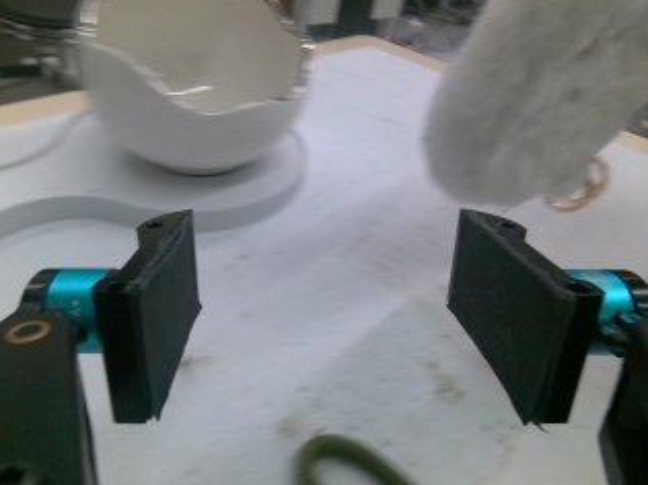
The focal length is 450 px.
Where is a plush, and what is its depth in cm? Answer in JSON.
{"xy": [550, 79], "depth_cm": 18.0}
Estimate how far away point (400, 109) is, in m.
0.469
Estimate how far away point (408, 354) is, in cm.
21.2
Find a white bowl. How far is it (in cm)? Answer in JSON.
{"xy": [196, 58], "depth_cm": 30.8}
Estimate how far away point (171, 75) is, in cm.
30.3
